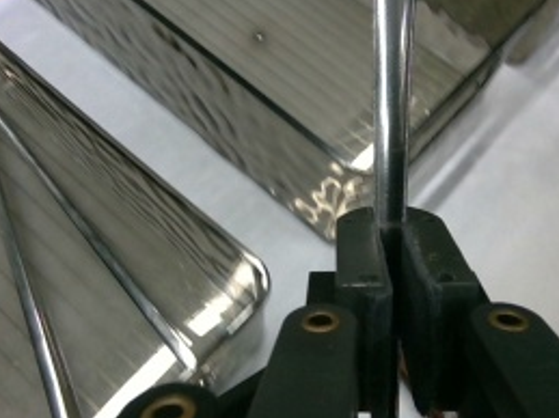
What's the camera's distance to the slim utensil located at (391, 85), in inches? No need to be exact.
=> The depth of the slim utensil located at (391, 85) is 3 in.
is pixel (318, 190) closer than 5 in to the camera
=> No
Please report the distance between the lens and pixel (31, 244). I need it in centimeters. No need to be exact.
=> Pixel (31, 244) lies at roughly 23 cm from the camera.
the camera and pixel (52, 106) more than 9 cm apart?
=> Yes
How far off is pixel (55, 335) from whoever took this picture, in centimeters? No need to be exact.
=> Seen from the camera, pixel (55, 335) lies at a depth of 22 cm.
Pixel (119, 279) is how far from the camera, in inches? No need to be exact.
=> Along the camera's viewing axis, pixel (119, 279) is 9 in out.
